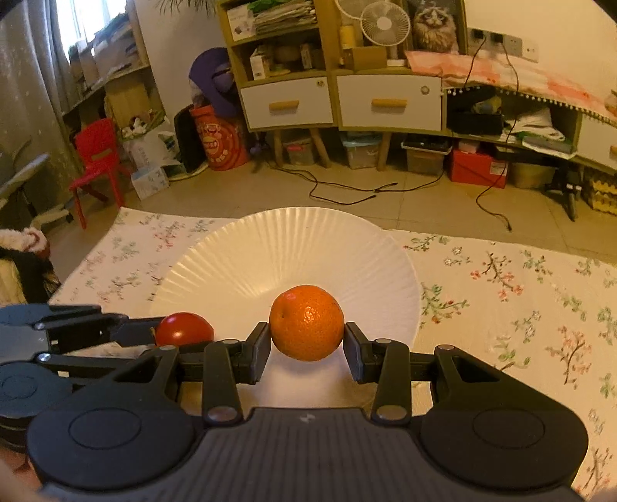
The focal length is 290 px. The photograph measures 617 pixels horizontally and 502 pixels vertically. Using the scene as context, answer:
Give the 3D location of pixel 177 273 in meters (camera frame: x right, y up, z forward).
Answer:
(-0.115, -0.010, 0.239)

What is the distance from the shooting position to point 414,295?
0.607ft

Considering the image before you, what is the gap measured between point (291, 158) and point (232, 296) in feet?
3.401

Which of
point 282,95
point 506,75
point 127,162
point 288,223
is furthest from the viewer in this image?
point 127,162

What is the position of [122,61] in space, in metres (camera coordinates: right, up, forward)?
(-1.192, 1.306, 1.230)

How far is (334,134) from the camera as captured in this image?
105.2cm

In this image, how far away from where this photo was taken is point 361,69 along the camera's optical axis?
780mm

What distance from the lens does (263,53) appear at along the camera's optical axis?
2.875ft

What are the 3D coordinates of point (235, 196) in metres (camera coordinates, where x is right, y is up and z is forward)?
(-0.282, 0.265, 1.099)

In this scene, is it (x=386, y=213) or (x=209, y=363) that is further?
(x=386, y=213)

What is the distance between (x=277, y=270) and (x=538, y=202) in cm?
103.4

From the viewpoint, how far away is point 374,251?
230 millimetres

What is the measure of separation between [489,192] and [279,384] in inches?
39.82

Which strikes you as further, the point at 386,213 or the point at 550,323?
the point at 386,213

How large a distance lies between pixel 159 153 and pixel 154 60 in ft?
2.011

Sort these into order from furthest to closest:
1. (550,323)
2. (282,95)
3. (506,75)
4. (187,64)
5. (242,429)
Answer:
(187,64) → (282,95) → (506,75) → (550,323) → (242,429)

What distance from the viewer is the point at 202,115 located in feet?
3.683

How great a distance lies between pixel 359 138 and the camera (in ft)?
3.273

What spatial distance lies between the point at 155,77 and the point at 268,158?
98.2cm

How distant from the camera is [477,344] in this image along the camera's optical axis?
182mm

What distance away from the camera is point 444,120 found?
0.790 metres

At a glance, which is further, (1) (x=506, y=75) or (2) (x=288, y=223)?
(1) (x=506, y=75)

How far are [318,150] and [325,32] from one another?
1.571 ft
